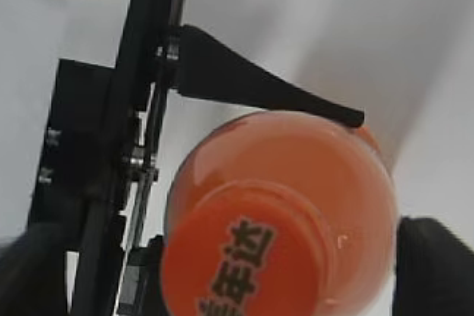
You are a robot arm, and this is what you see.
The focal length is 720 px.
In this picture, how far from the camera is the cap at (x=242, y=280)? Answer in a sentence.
Seen from the camera, the cap at (x=242, y=280) lies at a depth of 12.6 cm.
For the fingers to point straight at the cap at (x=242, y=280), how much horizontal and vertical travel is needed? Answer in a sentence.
The alignment correction needed for the cap at (x=242, y=280) in the tool frame is 0.1 cm to the right and 0.3 cm down.
